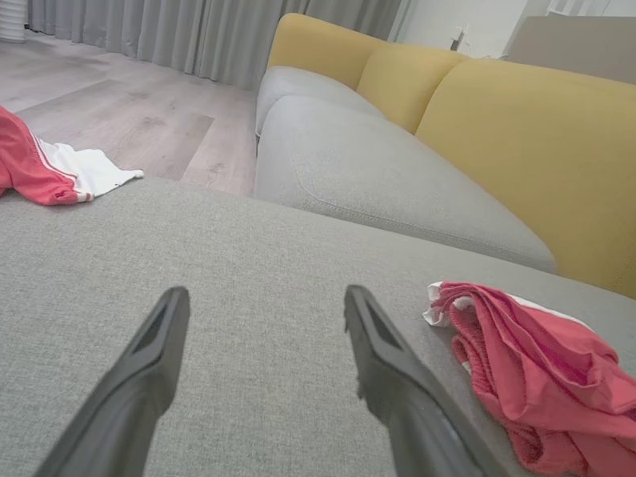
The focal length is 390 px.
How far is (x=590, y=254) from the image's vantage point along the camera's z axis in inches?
31.77

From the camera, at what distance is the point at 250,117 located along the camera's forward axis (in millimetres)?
2653

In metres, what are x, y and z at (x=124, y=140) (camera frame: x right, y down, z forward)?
(-0.804, -0.412, 1.564)

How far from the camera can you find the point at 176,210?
37.3 cm

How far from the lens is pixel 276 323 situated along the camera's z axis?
0.887 ft

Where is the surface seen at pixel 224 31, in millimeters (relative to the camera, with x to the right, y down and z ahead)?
(-813, -1797, 3415)

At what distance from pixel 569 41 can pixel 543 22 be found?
215 mm

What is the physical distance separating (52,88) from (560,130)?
86.49 inches

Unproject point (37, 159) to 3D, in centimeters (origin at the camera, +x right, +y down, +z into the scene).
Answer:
(-26.6, -7.7, 34.2)

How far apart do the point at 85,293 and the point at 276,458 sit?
15.8 cm

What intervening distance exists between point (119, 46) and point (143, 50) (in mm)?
214

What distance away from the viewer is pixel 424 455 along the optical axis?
6.4 cm

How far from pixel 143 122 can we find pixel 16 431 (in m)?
1.957

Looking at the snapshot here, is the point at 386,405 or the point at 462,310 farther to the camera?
the point at 462,310

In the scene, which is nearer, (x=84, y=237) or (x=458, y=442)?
(x=458, y=442)

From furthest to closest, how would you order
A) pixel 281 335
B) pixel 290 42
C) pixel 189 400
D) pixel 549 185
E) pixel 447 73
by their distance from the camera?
pixel 290 42 → pixel 447 73 → pixel 549 185 → pixel 281 335 → pixel 189 400

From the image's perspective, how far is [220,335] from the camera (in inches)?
9.60

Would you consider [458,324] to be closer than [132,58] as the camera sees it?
Yes

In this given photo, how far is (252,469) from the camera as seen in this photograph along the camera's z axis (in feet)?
0.596

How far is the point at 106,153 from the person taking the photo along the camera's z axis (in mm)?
1395

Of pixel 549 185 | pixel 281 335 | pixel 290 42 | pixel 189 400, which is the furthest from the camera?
pixel 290 42

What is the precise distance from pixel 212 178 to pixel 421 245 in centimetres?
116.7

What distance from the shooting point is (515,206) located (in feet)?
3.386
